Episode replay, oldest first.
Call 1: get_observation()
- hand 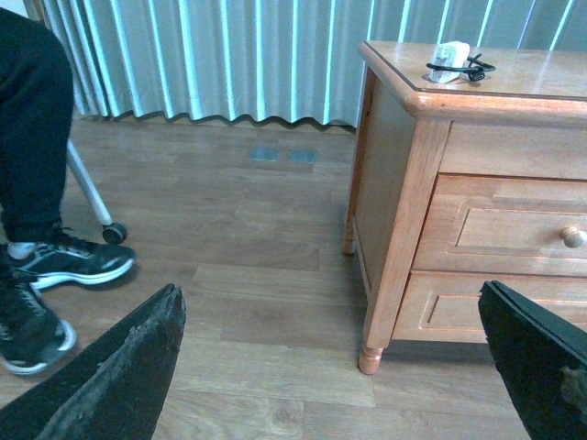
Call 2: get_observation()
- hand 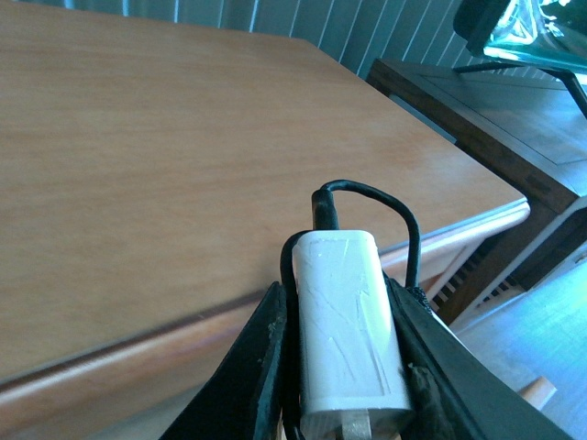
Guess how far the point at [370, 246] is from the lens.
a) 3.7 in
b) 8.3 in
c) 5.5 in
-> a
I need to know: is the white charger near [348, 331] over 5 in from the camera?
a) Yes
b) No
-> b
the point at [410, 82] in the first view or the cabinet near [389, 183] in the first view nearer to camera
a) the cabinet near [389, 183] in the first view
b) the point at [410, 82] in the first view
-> b
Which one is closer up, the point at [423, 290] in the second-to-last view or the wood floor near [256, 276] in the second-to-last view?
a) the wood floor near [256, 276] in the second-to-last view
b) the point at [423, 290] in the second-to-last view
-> b
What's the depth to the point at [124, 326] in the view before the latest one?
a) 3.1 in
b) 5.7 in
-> a
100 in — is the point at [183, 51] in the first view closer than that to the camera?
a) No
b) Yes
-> b
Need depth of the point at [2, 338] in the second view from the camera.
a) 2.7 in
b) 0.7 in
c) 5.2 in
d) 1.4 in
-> c
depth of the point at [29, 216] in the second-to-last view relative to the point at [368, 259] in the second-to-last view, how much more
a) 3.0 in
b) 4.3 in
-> b
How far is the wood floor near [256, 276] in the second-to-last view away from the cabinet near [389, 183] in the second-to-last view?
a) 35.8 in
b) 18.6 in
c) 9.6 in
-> b
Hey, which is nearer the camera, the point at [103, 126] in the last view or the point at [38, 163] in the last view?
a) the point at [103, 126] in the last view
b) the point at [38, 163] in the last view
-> b
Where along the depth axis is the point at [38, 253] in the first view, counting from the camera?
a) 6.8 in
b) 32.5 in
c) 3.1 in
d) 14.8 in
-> b
